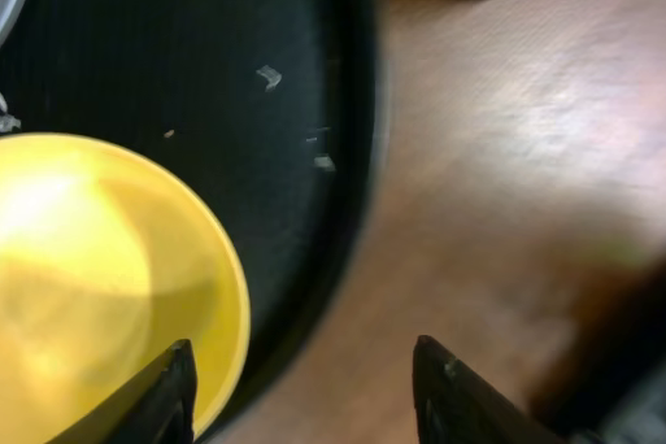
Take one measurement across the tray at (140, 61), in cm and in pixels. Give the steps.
Physical size ≈ 16.3 cm
Edge pixels: (26, 2), (348, 259)
Size in pixels = √((348 − 26)² + (259 − 2)²) = 412 px
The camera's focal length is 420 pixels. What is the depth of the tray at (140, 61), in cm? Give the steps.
Depth = focal length × physical size / size in pixels = 420 × 16.3 / 412 = 16.6 cm
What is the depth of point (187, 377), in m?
0.090
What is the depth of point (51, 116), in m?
0.170
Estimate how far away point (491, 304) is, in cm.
20.8
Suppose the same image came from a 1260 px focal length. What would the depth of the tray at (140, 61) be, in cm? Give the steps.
Depth = focal length × physical size / size in pixels = 1260 × 16.3 / 412 = 49.8 cm
